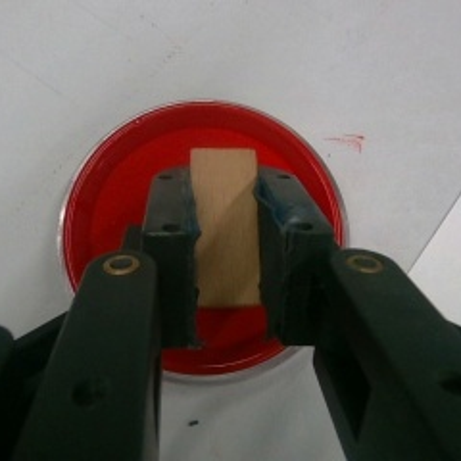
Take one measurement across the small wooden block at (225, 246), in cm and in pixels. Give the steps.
Real span ~ 3.4 cm
Edge pixels: (223, 148), (227, 305)
Span in the image = sqrt((227 - 223)**2 + (305 - 148)**2) = 157 px
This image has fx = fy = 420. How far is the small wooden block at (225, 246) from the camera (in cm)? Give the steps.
Distance from the camera = focal length * real span / span in the image = 420 * 3.4 / 157 = 9.1 cm
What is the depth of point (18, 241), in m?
0.126
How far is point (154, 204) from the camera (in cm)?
8.5
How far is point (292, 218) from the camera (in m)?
0.078
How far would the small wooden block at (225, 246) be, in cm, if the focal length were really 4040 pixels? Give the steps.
Distance from the camera = focal length * real span / span in the image = 4040 * 3.4 / 157 = 87.5 cm
